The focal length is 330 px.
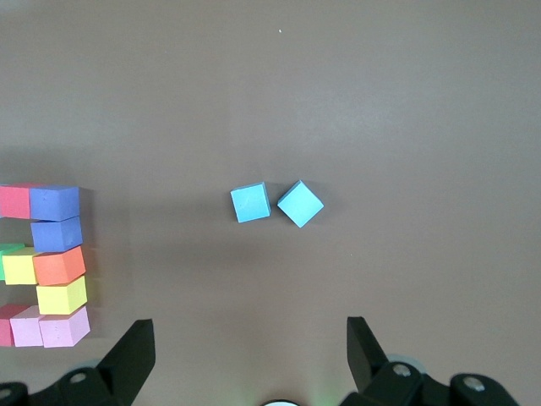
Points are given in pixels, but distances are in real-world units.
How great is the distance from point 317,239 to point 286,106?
0.27 m

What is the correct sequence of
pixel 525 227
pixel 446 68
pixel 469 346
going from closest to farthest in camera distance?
1. pixel 446 68
2. pixel 525 227
3. pixel 469 346

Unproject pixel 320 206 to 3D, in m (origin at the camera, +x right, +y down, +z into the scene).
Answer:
(0.088, 0.005, 0.597)

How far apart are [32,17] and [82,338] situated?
0.67 m

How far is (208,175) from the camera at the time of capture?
0.65 meters

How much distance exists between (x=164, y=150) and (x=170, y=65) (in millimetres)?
162

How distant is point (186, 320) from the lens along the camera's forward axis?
710mm

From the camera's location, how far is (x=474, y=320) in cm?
67.1

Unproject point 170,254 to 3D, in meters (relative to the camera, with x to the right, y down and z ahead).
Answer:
(-0.215, 0.105, 0.685)

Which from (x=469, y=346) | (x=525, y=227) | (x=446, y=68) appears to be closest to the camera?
(x=446, y=68)

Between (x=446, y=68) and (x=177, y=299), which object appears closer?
(x=446, y=68)

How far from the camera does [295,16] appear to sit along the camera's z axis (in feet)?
1.94

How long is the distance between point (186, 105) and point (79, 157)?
25.0 cm

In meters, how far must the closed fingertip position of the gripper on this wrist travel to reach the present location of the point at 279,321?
0.57

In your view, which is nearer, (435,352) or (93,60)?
(93,60)

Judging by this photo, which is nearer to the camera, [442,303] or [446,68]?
[446,68]

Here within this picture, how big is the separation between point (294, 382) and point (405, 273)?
1.119 ft

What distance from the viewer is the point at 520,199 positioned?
623 mm

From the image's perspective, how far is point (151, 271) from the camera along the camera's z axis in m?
0.69

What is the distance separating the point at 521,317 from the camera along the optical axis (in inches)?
26.10

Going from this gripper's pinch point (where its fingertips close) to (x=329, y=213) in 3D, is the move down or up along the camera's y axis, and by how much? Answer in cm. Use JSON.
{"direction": "up", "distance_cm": 4.1}

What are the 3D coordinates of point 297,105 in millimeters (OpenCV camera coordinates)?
(48, -187, 619)

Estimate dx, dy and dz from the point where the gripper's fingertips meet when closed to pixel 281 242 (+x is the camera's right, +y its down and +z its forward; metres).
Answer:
(0.028, 0.017, 0.503)

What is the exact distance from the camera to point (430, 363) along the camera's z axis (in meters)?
0.69

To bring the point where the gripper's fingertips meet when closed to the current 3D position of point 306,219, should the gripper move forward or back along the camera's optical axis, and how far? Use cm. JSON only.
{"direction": "forward", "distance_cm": 43.9}

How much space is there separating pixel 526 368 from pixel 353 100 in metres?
0.66

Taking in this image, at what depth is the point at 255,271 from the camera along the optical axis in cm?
68.0
